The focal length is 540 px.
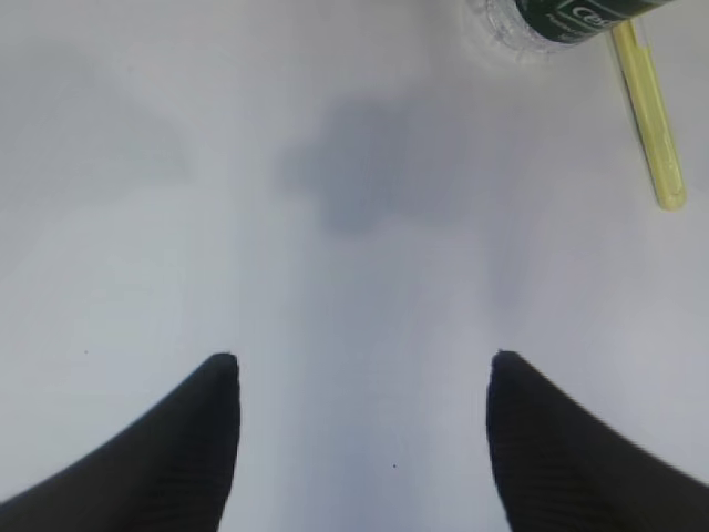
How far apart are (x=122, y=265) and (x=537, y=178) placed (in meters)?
0.204

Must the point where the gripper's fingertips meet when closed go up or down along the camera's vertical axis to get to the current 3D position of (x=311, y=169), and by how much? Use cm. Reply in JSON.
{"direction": "up", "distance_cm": 6.8}

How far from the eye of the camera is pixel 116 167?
0.763 ft

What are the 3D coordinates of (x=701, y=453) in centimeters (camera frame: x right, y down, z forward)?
(20.2, 12.0, 32.0)

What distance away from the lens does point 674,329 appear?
0.309 meters

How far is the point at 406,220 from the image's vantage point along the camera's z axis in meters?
0.266

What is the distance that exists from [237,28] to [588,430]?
0.713 ft

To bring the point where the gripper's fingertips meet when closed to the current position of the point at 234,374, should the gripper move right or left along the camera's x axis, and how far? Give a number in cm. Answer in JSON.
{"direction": "left", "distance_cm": 2.7}

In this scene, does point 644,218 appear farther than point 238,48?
Yes

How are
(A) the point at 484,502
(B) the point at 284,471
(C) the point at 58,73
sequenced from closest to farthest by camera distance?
(C) the point at 58,73
(B) the point at 284,471
(A) the point at 484,502

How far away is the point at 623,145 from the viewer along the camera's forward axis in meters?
0.293

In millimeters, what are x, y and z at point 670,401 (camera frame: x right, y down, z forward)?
(179, 87, 312)

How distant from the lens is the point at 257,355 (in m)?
0.252

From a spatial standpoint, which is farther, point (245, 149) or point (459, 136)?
point (459, 136)

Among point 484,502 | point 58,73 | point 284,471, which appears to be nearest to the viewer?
point 58,73

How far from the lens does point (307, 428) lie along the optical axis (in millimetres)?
260

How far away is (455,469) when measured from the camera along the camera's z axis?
28.1 cm

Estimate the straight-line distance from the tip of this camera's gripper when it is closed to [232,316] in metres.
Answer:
0.140

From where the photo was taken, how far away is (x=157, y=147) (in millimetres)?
236

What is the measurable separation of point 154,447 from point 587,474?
6.1cm

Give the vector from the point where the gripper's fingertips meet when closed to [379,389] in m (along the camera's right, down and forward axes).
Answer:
(0.010, 0.038, 0.148)

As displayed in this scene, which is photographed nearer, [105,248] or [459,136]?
[105,248]

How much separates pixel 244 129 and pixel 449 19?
113mm

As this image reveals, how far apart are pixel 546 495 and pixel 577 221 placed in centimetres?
22.5

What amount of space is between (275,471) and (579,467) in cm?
20.8

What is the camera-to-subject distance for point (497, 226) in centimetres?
27.8

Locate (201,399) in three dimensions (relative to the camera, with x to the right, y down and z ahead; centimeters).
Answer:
(-2.7, 2.6, 9.6)
